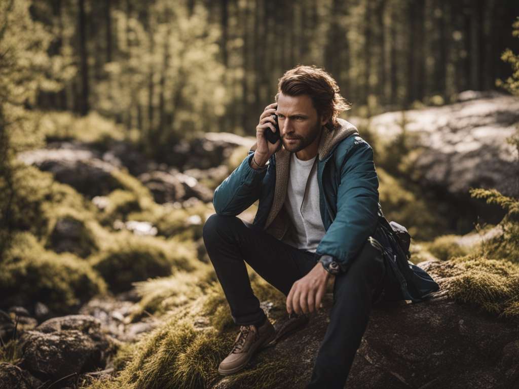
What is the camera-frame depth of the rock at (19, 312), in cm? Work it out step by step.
Edges: (8, 310), (29, 312)
Physical span across the line of sight ≈ 31.5 cm
Span in the image = √((29 − 8)² + (312 − 310)²) = 21 px
Focal length ≈ 420 px
Distance from the camera = focal length × physical span / span in the image = 420 × 31.5 / 21 = 630.0 cm
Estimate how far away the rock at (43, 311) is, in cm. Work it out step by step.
Edges: (41, 302), (41, 321)
Physical span across the line of sight ≈ 28.3 cm
Span in the image = 321 − 302 = 19 px
Distance from the camera = focal length × physical span / span in the image = 420 × 28.3 / 19 = 625.6 cm
